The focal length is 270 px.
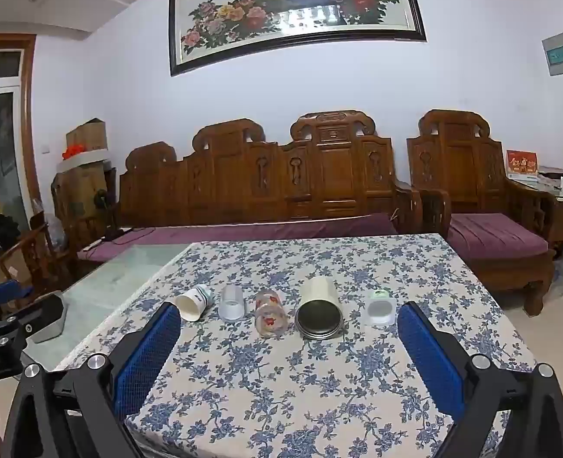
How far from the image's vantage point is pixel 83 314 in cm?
61.3

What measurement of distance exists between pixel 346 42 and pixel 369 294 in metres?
1.56

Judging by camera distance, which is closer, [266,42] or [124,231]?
[266,42]

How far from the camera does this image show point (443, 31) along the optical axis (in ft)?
3.79

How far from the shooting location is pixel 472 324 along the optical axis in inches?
16.52

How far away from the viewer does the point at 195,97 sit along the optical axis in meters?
1.70

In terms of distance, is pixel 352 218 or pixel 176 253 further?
pixel 352 218

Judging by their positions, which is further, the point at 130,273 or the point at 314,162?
the point at 314,162

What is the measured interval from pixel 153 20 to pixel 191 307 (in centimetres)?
233.5

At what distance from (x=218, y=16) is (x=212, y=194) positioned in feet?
4.42

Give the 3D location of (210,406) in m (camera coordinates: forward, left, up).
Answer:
(0.346, 0.115, -0.281)

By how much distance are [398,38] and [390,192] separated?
1028mm

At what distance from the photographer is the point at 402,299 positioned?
559 millimetres

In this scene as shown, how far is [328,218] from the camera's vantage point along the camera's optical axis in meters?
1.58

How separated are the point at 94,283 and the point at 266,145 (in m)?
1.28

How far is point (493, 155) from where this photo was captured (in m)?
1.27

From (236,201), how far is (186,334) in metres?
1.29

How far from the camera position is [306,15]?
1.34 metres

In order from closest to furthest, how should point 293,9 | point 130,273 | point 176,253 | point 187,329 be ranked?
point 187,329 < point 130,273 < point 176,253 < point 293,9

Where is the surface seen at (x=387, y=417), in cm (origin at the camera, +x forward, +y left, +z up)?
(28.8, -14.9, -26.9)

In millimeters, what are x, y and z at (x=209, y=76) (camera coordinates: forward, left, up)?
(1624, 515, 1082)

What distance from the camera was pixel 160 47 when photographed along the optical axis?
63.59 inches

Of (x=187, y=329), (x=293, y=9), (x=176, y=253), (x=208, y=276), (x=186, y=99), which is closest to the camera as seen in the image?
(x=187, y=329)
